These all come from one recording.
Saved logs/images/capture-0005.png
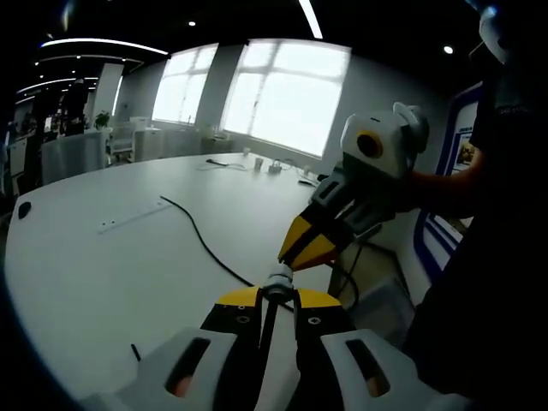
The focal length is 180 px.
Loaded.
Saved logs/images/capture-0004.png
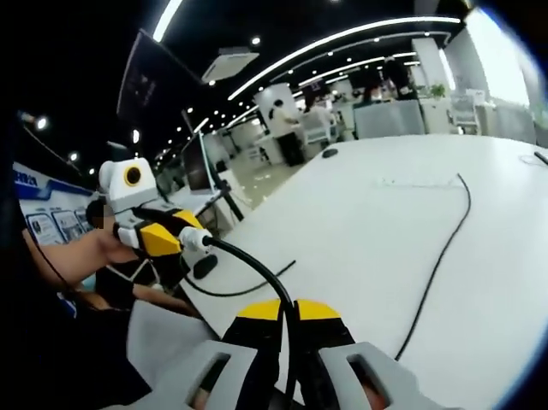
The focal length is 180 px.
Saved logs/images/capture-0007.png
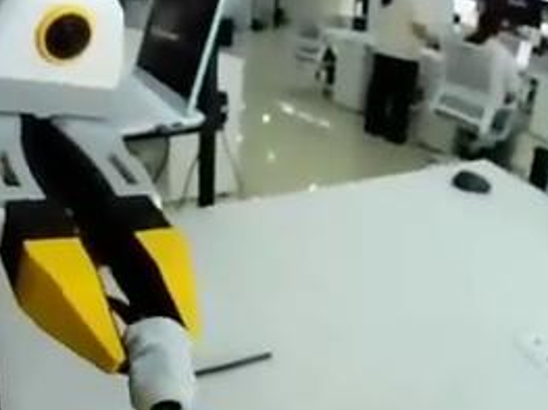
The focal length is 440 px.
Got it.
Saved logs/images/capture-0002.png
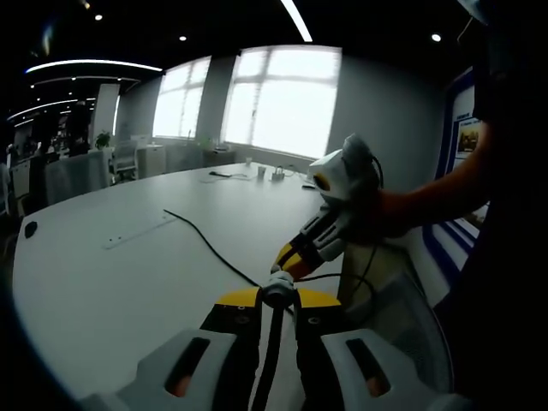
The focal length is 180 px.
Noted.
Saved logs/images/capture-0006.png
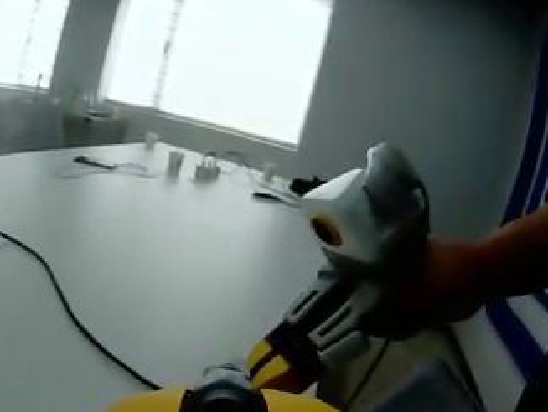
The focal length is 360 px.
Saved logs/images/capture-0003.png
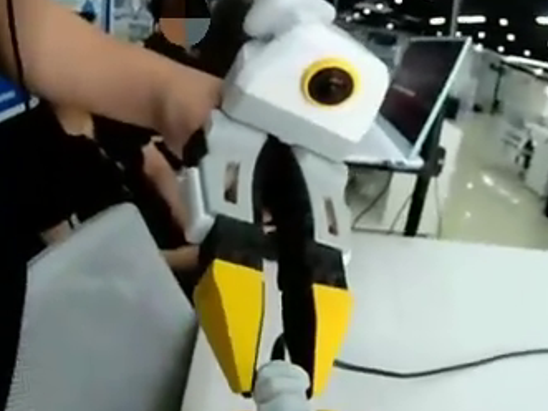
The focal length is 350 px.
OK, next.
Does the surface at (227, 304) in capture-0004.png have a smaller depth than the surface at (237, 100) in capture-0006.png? yes
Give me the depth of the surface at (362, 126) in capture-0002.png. approximately 1.96 m
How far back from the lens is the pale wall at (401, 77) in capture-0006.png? approximately 2.18 m
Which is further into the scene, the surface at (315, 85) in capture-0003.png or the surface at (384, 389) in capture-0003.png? the surface at (384, 389) in capture-0003.png
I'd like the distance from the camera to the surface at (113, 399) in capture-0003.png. approximately 0.26 m
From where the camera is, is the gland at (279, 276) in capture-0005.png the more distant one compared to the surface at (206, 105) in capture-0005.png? no
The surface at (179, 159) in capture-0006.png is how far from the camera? approximately 1.52 m
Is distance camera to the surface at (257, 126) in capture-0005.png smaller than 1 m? no
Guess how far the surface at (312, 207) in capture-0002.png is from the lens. approximately 0.98 m
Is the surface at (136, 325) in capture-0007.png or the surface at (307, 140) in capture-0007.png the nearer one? the surface at (136, 325) in capture-0007.png
